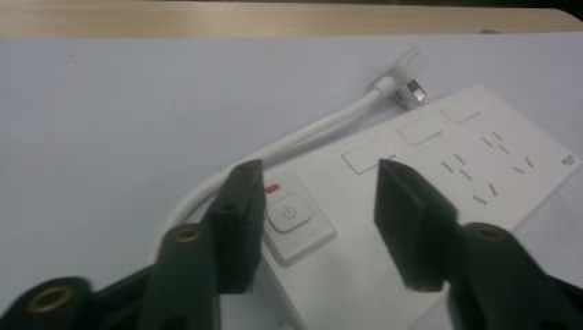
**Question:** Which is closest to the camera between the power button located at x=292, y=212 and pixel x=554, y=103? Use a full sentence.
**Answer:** The nearer to the camera, of the power button located at x=292, y=212 and pixel x=554, y=103, is the power button located at x=292, y=212.

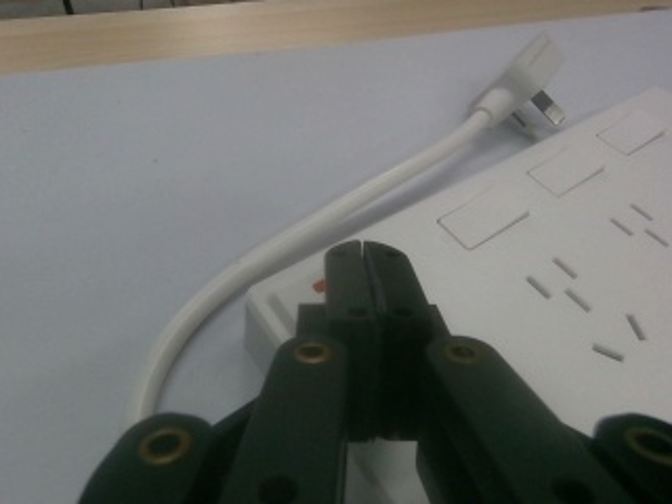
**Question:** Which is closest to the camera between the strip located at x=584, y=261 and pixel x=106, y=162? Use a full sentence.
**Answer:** The nearer to the camera, of the strip located at x=584, y=261 and pixel x=106, y=162, is the strip located at x=584, y=261.

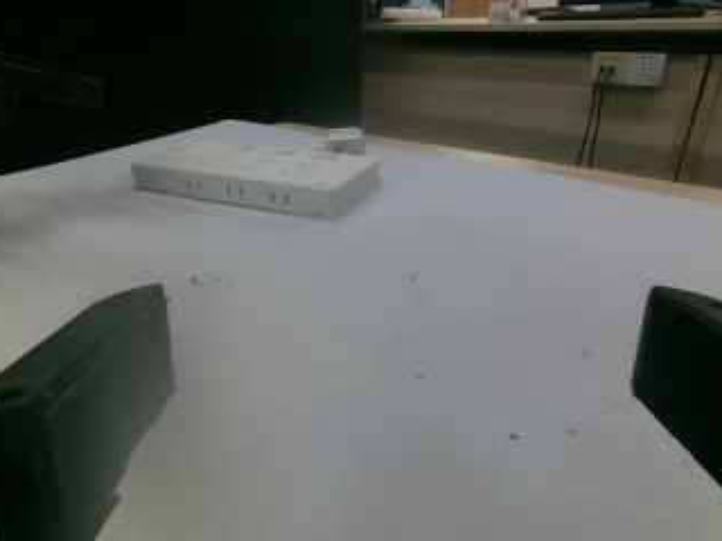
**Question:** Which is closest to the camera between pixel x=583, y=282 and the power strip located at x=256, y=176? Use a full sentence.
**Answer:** The nearer to the camera, of pixel x=583, y=282 and the power strip located at x=256, y=176, is pixel x=583, y=282.

